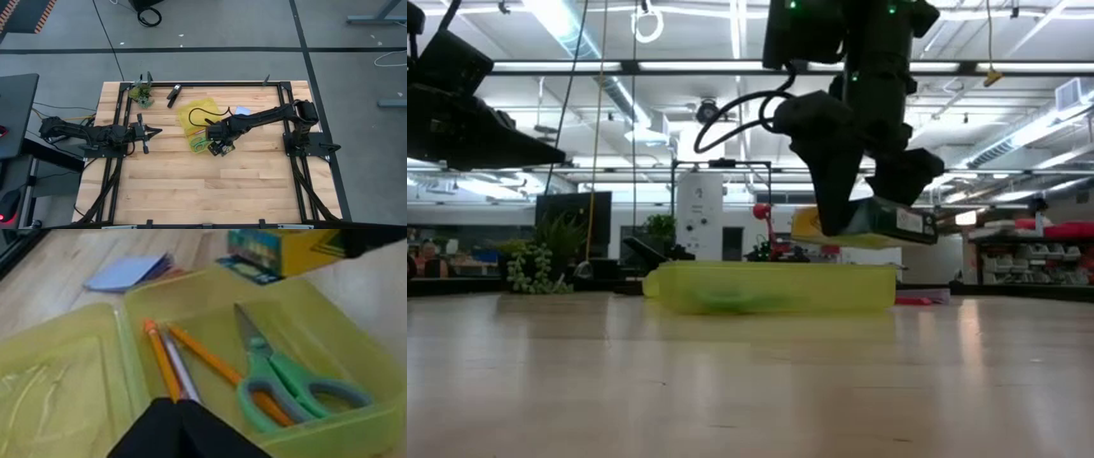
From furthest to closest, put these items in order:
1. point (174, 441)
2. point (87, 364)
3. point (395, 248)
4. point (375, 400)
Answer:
point (395, 248) → point (87, 364) → point (375, 400) → point (174, 441)

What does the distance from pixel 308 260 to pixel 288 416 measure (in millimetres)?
102

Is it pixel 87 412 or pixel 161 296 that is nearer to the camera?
pixel 87 412

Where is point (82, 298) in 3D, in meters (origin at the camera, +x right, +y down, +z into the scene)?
(-0.130, -0.049, 0.525)

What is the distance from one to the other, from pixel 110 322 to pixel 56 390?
0.079 m

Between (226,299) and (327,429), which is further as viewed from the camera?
(226,299)

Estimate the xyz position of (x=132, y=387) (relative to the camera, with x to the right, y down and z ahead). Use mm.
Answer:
(-47, 29, 325)

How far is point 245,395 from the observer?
32.0cm

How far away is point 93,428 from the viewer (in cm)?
33.4

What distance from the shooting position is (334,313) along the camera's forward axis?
35.4cm

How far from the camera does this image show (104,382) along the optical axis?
1.230 ft

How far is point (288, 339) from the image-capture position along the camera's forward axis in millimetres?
391

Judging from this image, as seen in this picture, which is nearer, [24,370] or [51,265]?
[24,370]

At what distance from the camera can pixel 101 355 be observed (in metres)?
0.404

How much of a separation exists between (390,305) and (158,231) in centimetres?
34.4

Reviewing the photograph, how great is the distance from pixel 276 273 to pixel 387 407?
112 mm

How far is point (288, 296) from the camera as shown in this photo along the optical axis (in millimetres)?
428

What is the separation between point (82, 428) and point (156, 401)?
0.816ft

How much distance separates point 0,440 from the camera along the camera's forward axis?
1.111ft

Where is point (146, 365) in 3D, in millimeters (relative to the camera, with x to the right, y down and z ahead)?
(-45, 17, 382)

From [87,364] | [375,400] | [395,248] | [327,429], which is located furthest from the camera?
[395,248]

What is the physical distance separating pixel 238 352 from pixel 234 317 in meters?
0.052

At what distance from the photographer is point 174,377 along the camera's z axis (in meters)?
0.361
